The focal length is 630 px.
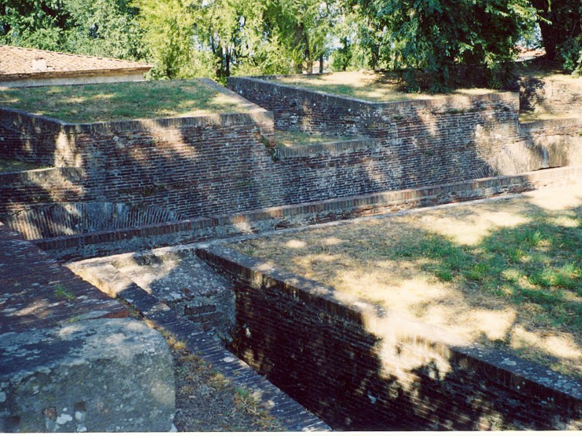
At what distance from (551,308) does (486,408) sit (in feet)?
5.19

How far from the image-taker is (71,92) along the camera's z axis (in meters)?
14.1

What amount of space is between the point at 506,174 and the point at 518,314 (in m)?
10.5

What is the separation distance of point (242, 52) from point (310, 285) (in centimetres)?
2167

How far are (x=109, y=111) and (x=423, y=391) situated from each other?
30.3ft

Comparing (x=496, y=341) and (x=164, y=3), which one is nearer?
(x=496, y=341)

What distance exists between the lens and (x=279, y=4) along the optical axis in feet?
83.3

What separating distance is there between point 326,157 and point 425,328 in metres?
7.80

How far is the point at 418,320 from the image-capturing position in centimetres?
587

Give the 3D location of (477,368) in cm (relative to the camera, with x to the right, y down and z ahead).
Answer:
(147, 119, 502)

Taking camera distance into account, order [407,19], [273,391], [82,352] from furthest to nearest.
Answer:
[407,19]
[273,391]
[82,352]

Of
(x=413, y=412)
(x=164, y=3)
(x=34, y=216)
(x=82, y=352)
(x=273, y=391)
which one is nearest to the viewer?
(x=82, y=352)

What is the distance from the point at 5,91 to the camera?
44.9 feet

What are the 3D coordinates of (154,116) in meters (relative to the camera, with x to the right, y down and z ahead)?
(-2.68, -1.99, 12.30)

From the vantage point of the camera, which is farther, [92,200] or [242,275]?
[92,200]

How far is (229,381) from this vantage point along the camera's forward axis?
4750mm

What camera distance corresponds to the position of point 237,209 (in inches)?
483

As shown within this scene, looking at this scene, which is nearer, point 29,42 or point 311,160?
point 311,160

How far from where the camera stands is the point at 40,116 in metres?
11.4

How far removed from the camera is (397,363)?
223 inches

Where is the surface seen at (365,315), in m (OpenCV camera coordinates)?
(0.69, 0.90, 5.84)

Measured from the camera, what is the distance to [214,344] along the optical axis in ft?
17.7

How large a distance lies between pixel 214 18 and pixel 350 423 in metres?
22.3
